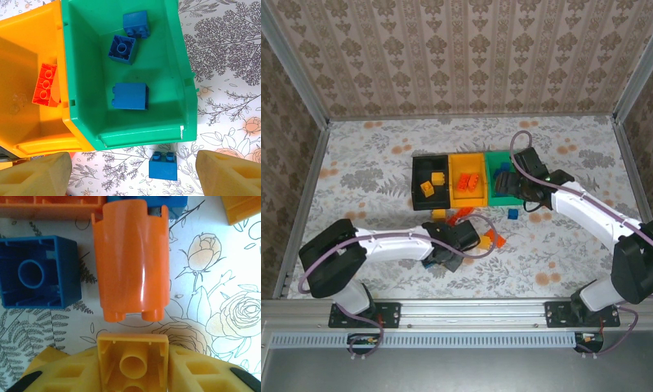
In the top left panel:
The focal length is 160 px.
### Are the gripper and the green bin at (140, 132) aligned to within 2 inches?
yes

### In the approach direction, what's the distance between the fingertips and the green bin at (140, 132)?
2.8 inches

